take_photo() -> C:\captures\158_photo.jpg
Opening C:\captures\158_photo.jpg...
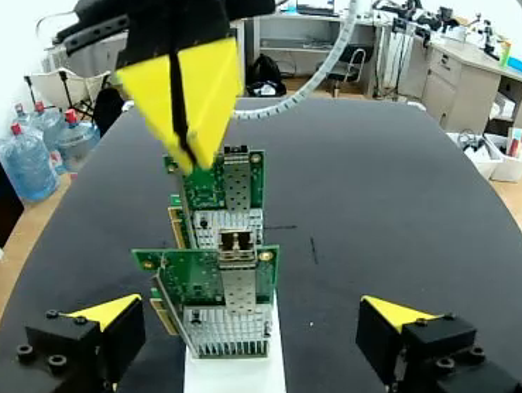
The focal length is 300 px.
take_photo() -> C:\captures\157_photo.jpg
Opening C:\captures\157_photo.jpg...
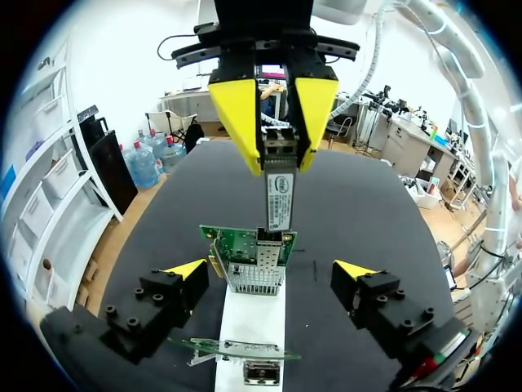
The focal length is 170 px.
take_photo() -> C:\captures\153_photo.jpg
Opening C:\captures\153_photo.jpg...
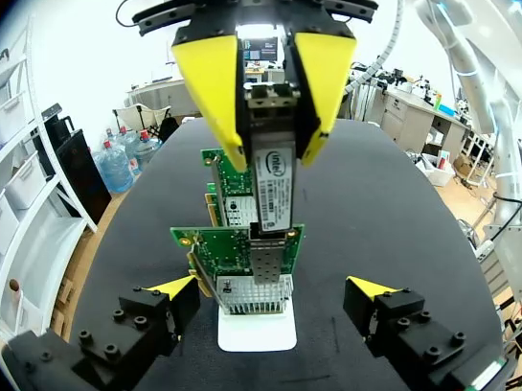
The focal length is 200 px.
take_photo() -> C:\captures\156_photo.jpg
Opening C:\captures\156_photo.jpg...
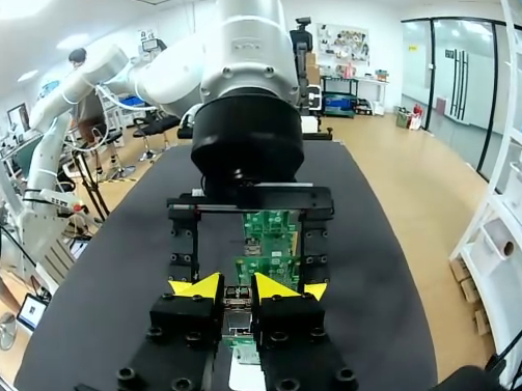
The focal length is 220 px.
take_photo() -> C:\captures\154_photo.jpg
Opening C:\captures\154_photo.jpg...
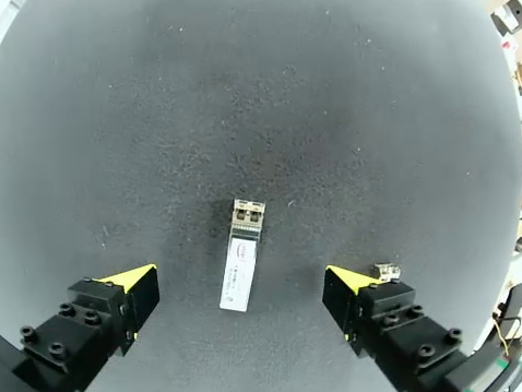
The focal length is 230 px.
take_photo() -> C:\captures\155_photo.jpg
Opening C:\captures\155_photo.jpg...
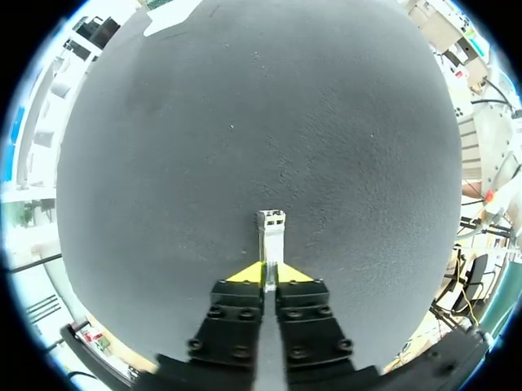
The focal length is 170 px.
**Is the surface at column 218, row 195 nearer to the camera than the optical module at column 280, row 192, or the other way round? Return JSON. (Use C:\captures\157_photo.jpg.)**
{"answer": "optical module at column 280, row 192"}

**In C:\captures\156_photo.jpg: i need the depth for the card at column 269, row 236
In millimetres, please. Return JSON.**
{"answer_mm": 266}

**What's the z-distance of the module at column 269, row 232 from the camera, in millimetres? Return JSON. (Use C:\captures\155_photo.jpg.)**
{"answer_mm": 100}

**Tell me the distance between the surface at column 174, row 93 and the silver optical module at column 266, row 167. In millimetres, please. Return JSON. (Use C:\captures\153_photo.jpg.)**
{"answer_mm": 3282}

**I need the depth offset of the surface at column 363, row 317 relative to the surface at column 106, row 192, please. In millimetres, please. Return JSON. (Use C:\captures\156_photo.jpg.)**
{"answer_mm": -1783}

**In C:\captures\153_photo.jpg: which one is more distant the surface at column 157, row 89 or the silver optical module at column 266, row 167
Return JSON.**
{"answer": "surface at column 157, row 89"}

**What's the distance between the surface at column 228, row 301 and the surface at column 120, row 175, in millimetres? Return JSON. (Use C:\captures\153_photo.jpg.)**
{"answer_mm": 1792}

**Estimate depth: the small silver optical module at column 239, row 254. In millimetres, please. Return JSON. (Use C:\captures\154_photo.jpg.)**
{"answer_mm": 103}

